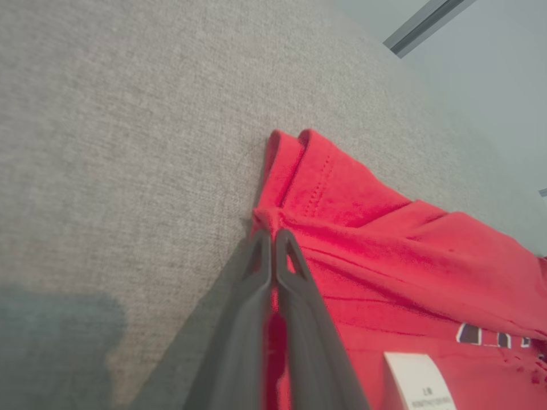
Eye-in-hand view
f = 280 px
Is the separation between pixel (180,167) and the camera under 60 mm?
no
Is pixel (302,278) in excess of 30 mm from the lens?
yes
Tell me the distance from the viewpoint to pixel (79,307). Report lengths in mm. Number only.
75
Which of pixel (154,113) and pixel (501,369) is at the front, depth-wise?
pixel (154,113)
